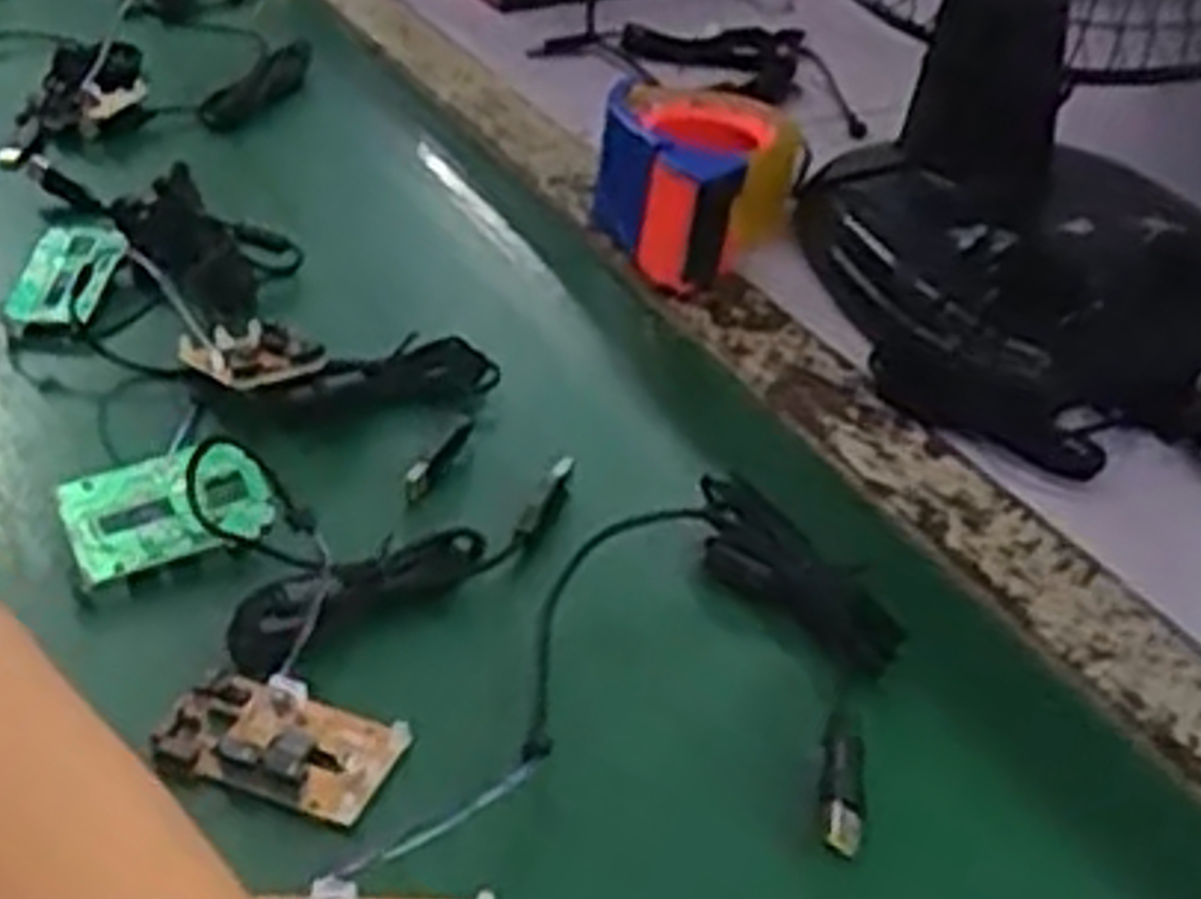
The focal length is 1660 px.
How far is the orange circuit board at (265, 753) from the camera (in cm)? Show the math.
Opposite edges: (171, 711), (389, 779)
True span ~ 7.4 cm
Span in the image = sqrt((389 - 171)**2 + (779 - 711)**2) = 228 px
Distance from the camera = focal length * true span / span in the image = 1660 * 7.4 / 228 = 53.9 cm
